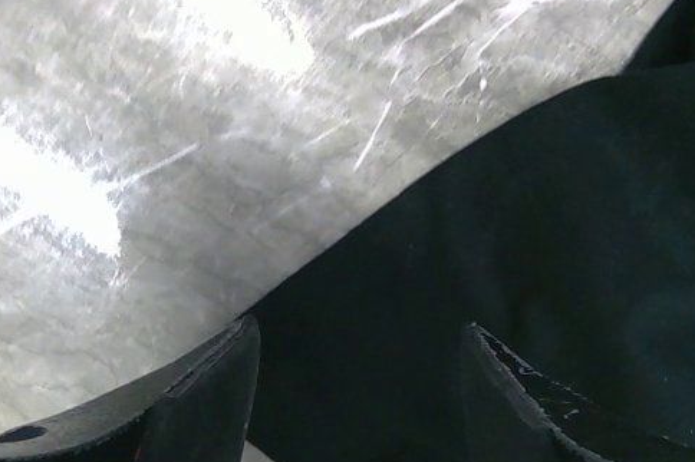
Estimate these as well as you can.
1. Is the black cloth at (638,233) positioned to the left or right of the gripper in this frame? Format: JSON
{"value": "right"}
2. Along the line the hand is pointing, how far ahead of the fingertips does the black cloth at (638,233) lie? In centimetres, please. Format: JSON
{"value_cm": 3.6}
